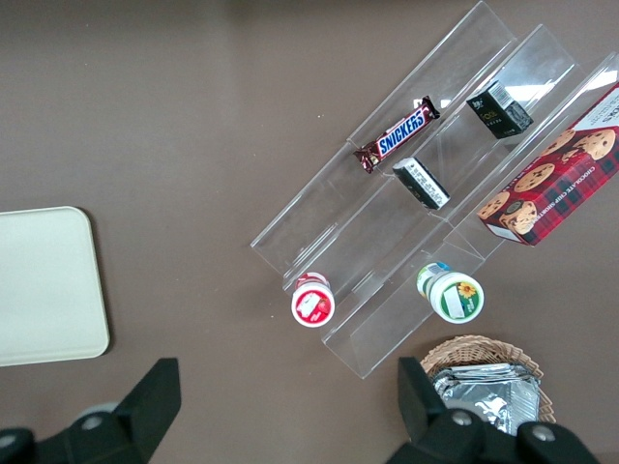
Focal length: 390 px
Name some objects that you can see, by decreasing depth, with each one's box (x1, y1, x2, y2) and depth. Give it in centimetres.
1. round wicker basket: [421, 335, 556, 423]; 62.8 cm
2. chocolate bar: [354, 97, 440, 173]; 51.9 cm
3. small black box: [467, 81, 533, 138]; 45.7 cm
4. white red-lidded cup: [291, 273, 335, 328]; 43.1 cm
5. white green-lidded cup: [417, 263, 485, 324]; 37.9 cm

